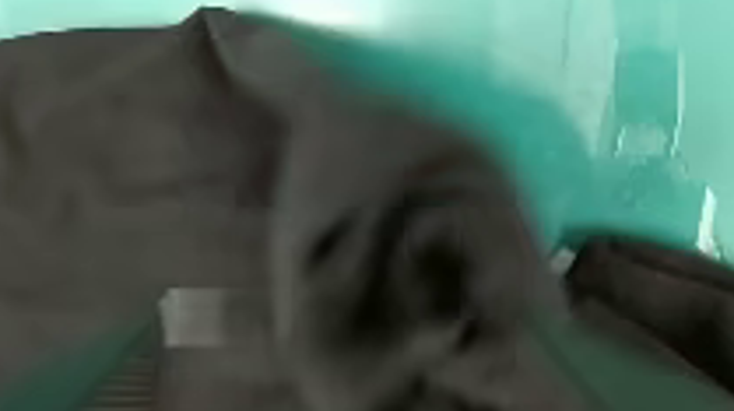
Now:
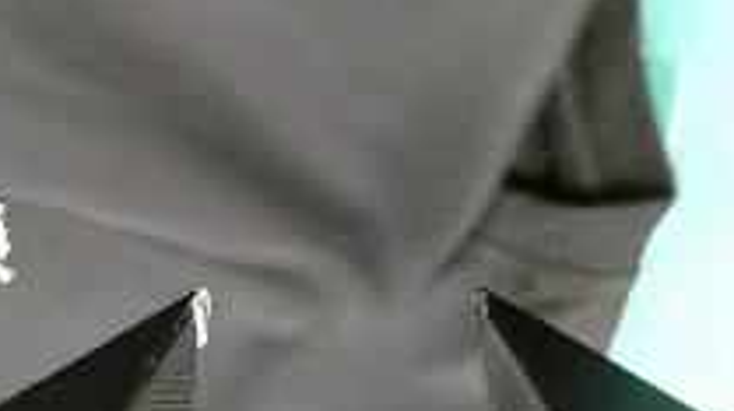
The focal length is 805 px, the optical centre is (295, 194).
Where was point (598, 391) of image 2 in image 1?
on the gripper
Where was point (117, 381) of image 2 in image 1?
on the gripper
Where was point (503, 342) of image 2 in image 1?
on the gripper
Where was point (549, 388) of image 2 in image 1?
on the gripper
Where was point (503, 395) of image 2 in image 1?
on the gripper
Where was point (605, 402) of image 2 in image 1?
on the gripper
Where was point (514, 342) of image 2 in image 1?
on the gripper
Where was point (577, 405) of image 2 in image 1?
on the gripper
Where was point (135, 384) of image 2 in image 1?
on the gripper
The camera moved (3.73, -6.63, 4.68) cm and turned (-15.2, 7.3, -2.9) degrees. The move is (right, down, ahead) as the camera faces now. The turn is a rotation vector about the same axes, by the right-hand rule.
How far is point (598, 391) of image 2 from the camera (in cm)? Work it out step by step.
In image 1: it moves with the camera, so can't triangulate
Depth ≈ 11.7 cm
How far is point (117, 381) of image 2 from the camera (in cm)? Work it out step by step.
In image 1: it moves with the camera, so can't triangulate
Depth ≈ 12.4 cm
